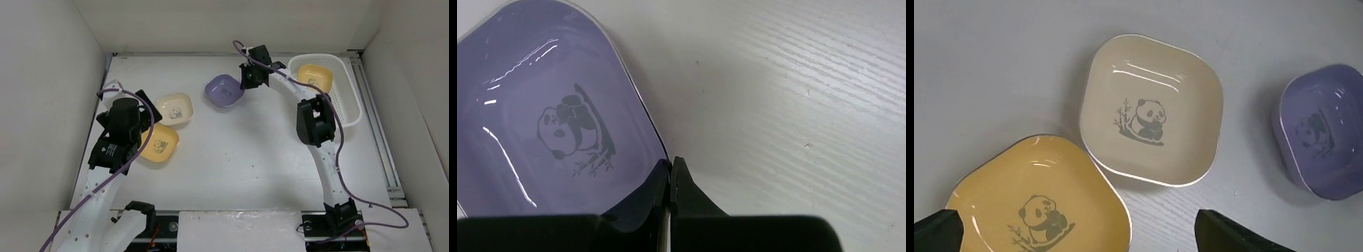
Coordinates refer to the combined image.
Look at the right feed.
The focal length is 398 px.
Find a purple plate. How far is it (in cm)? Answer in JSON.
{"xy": [1332, 133], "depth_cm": 45.9}
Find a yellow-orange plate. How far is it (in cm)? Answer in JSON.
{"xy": [1039, 230], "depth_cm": 35.9}
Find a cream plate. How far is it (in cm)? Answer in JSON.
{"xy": [1150, 108], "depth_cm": 41.2}
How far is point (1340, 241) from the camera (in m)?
0.449
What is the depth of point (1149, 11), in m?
0.433
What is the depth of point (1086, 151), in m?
0.391
